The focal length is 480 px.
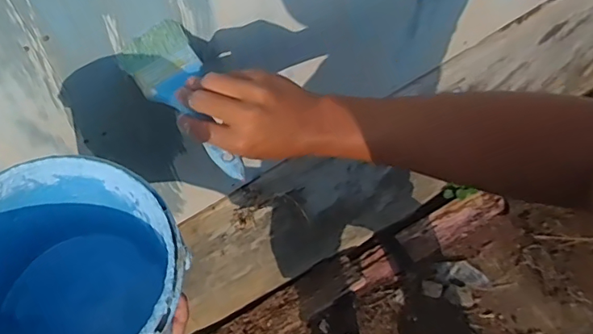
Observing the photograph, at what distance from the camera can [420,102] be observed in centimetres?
45.2

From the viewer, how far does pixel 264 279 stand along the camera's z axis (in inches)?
51.26

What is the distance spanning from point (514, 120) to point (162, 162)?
427 mm

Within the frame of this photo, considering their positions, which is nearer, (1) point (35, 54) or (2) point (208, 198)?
(1) point (35, 54)

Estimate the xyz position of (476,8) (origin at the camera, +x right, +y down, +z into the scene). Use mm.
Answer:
(304, -283, 936)

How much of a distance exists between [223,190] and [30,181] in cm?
54.2

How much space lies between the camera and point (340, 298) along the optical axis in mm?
1423

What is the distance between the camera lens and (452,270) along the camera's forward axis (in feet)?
5.19

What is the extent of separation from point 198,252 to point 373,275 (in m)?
0.73

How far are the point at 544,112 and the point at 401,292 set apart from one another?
3.938 feet

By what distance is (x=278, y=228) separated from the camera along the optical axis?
3.539 feet

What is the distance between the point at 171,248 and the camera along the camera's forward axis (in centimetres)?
29.8

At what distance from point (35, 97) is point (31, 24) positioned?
8.7cm

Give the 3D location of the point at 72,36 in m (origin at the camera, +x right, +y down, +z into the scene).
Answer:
(-0.215, -0.125, 0.426)

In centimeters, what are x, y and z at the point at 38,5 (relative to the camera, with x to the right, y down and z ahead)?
(-22.6, -14.2, 38.1)

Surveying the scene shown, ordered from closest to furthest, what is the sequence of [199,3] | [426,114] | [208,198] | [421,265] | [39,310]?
[39,310]
[426,114]
[199,3]
[208,198]
[421,265]

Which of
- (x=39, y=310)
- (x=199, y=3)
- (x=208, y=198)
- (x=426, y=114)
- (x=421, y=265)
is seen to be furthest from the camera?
(x=421, y=265)

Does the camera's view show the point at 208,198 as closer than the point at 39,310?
No

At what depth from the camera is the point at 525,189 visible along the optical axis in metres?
0.44

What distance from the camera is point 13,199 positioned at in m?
0.32

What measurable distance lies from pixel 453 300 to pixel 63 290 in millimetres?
1321

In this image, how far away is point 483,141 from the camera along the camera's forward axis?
441 millimetres

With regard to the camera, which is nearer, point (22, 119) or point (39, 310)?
point (39, 310)
